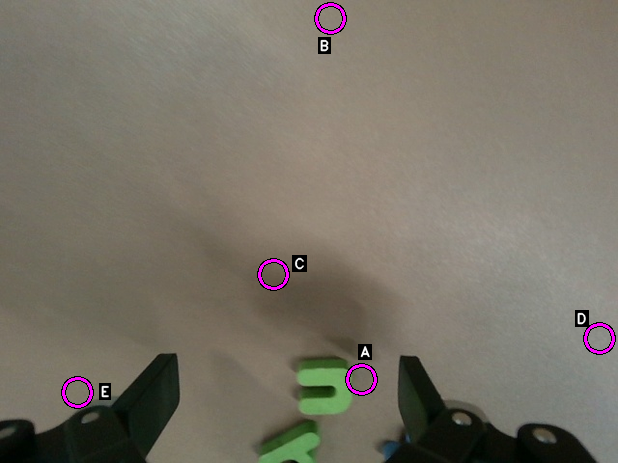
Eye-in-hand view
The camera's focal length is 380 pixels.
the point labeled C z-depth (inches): 6.4
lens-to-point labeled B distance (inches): 5.7
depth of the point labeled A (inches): 6.7
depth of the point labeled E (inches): 6.9
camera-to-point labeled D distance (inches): 6.5
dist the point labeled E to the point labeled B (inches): 7.8
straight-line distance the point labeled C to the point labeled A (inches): 2.5
